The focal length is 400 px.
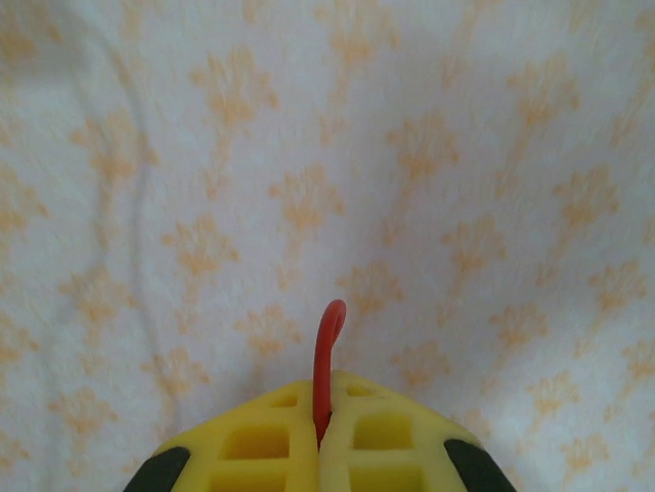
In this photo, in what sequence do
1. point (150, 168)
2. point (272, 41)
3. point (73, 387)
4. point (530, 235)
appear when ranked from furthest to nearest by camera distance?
1. point (73, 387)
2. point (530, 235)
3. point (150, 168)
4. point (272, 41)

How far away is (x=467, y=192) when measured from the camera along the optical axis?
0.313 meters

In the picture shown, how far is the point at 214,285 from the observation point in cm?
32.8

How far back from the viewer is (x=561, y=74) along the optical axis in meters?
0.286

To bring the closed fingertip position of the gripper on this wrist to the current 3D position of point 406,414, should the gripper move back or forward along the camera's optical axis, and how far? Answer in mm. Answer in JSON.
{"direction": "back", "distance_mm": 23}

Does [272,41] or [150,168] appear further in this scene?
[150,168]

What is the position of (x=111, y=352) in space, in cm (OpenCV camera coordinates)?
(-18.1, 9.0, 34.3)

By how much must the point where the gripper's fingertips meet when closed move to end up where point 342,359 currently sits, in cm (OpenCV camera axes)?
(1.7, 6.6, 26.8)

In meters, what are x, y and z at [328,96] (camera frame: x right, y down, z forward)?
(0.004, -0.105, 0.282)

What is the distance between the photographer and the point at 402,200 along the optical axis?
0.312m

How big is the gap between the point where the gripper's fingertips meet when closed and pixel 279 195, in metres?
0.226

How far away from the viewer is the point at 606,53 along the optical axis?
28.3 cm

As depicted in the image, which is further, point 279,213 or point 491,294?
point 491,294

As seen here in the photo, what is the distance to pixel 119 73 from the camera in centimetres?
26.7

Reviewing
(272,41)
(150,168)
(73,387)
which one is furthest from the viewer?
(73,387)

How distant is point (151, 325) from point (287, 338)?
0.114 metres

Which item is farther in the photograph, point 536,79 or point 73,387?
point 73,387

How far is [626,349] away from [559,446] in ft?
0.411

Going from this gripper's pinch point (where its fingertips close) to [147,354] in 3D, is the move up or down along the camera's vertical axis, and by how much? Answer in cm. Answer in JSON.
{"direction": "down", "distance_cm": 5.8}

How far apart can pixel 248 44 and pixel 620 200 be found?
312mm

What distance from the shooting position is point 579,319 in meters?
0.362

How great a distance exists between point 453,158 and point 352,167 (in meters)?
0.077

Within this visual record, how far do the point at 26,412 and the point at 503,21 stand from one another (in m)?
0.500

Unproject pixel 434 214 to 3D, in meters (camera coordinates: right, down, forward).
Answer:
(0.088, -0.025, 0.318)

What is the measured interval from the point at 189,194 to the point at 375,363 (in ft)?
0.709

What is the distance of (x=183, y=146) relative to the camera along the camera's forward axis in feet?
0.941

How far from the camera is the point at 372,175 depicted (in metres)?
0.304
